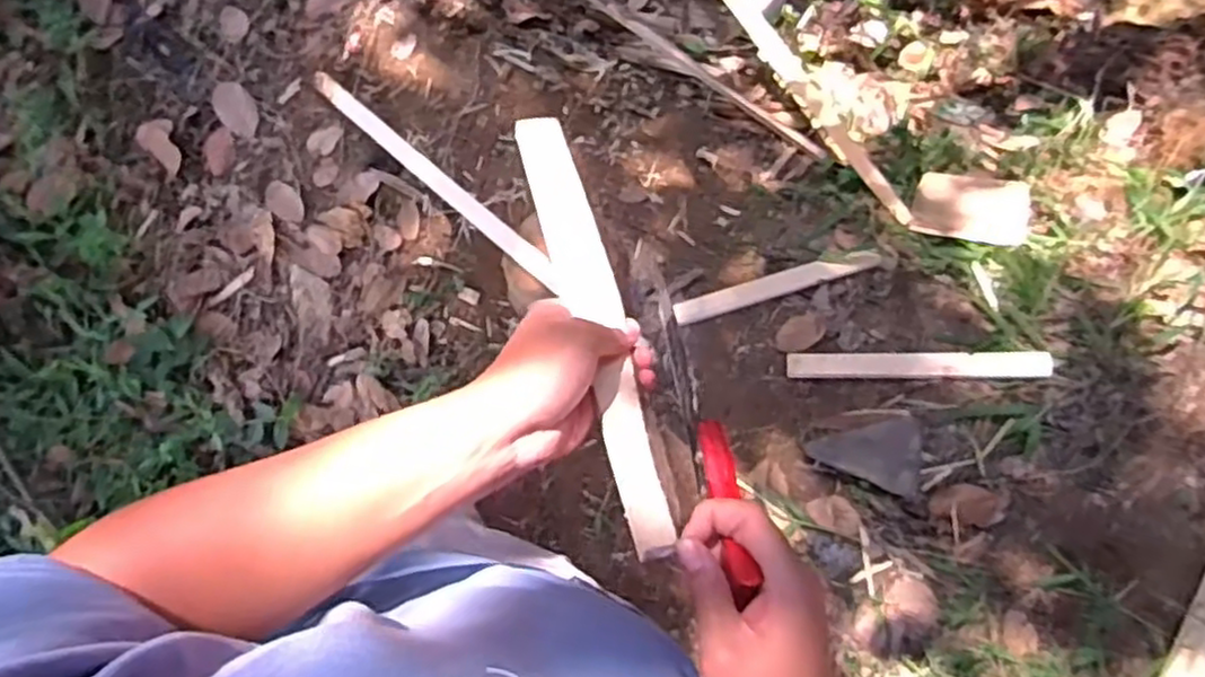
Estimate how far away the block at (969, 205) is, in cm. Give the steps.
Opposite edges: (911, 202), (1030, 215)
Physical size: about 21.6 cm
Size in pixels = sqrt((1030 - 911)^2 + (215 - 202)^2) = 120 px
Focal length: about 790 px
Distance = focal length * physical size / size in pixels = 790 * 21.6 / 120 = 142.2 cm
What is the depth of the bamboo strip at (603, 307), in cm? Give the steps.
Opposite edges: (536, 117), (667, 552)
Physical size: about 32.9 cm
Size in pixels = sqrt((667 - 536)^2 + (552 - 117)^2) = 454 px
Distance = focal length * physical size / size in pixels = 790 * 32.9 / 454 = 57.2 cm
